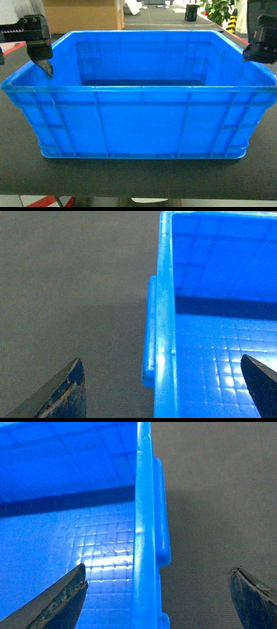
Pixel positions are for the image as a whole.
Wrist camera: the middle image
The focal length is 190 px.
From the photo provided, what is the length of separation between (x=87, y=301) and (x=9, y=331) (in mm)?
141

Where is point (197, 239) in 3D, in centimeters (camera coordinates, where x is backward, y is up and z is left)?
(-25.8, 10.2, -8.1)

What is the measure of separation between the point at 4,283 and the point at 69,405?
1.379 ft

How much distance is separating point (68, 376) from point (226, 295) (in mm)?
342

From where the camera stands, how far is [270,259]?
0.281m

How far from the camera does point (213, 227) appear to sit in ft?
0.778

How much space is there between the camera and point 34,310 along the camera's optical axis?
358mm

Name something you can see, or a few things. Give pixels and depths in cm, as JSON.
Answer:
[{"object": "box", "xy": [226, 298], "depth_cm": 36.4}]

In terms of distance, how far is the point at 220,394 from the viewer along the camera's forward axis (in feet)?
0.861

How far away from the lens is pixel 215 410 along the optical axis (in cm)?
24.9

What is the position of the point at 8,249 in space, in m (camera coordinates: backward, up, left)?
(-0.478, 0.159, 0.316)

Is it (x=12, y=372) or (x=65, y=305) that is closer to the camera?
(x=12, y=372)

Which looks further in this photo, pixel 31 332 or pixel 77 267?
pixel 77 267

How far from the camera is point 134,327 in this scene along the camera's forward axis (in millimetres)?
337

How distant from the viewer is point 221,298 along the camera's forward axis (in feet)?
1.196

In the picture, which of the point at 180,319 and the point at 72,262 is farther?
the point at 72,262

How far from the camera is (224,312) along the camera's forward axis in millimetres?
349

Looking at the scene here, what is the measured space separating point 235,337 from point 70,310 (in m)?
0.300
